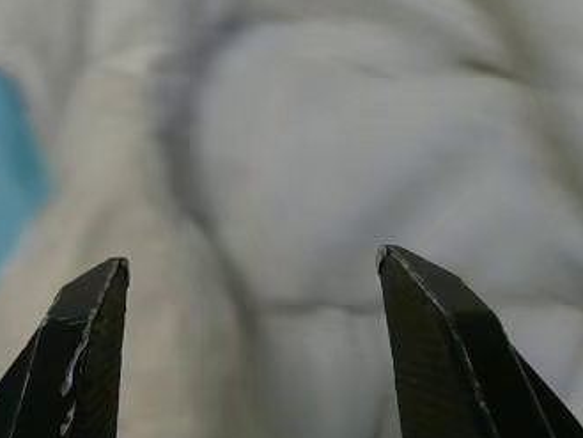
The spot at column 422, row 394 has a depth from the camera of 0.099 meters.
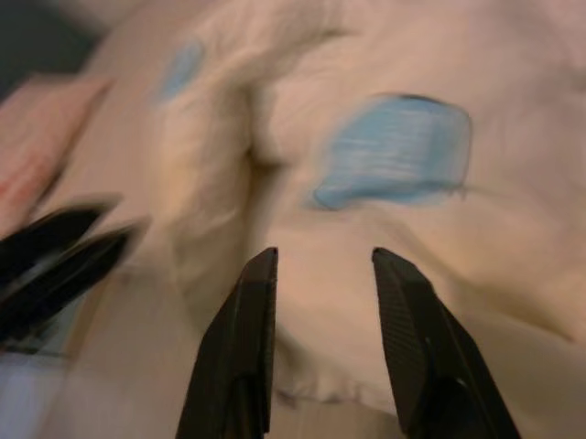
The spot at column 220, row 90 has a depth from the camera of 0.324 meters.
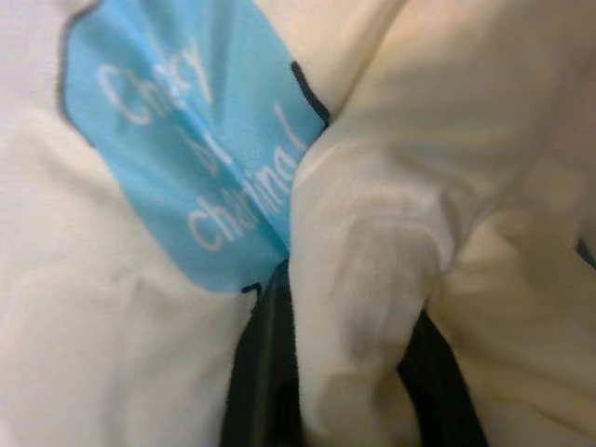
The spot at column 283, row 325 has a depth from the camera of 0.065 meters.
